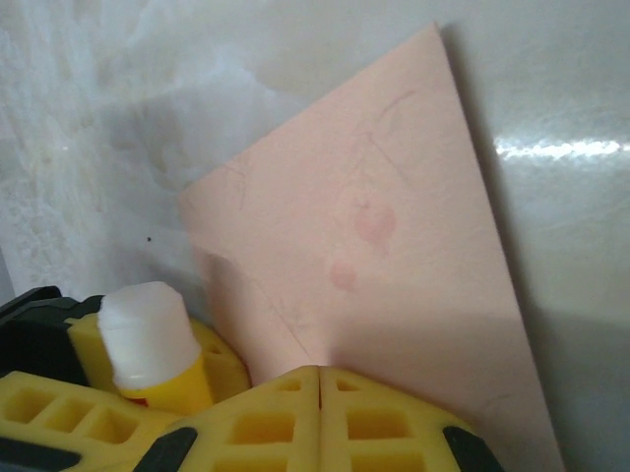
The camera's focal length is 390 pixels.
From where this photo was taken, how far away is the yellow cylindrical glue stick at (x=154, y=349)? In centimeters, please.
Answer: 10.4 cm
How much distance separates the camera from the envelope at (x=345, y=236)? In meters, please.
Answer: 0.088 m
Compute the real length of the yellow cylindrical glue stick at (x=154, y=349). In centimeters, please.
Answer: 3.7 cm
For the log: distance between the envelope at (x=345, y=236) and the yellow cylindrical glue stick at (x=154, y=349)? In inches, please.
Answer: 2.4 in
